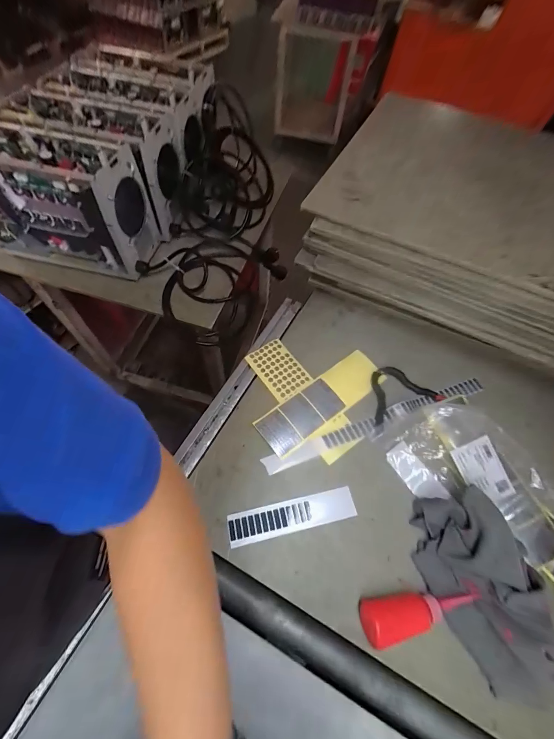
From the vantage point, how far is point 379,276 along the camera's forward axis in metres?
0.593

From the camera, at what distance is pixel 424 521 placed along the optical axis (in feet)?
1.533

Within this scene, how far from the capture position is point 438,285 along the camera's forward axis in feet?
1.871

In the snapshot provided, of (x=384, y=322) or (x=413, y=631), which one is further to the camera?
(x=384, y=322)

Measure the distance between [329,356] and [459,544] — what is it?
44.3 centimetres

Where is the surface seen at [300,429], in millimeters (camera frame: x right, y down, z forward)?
(43, 108, 548)

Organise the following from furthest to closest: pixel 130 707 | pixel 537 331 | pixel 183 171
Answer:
pixel 183 171 > pixel 537 331 > pixel 130 707

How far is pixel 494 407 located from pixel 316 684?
0.580 m

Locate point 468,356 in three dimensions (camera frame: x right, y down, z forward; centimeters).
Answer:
(42.4, -2.9, 67.8)

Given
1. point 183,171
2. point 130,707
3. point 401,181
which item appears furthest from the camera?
point 183,171

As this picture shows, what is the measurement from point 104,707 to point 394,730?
1.159 ft

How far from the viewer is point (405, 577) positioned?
44.8cm

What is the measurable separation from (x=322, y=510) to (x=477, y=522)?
0.219 meters

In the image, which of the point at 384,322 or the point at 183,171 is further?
the point at 183,171

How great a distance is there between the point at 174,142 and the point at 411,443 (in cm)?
82.4

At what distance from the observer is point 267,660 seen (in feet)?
1.296

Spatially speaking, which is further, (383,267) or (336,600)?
(383,267)

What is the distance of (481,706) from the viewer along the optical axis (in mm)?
388

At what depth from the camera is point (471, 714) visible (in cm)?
38.4

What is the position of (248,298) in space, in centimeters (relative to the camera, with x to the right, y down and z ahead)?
(-6.7, -16.9, 73.3)

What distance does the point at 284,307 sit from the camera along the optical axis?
0.700m

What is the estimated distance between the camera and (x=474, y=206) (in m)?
0.746

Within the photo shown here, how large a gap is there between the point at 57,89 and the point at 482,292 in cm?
99.6
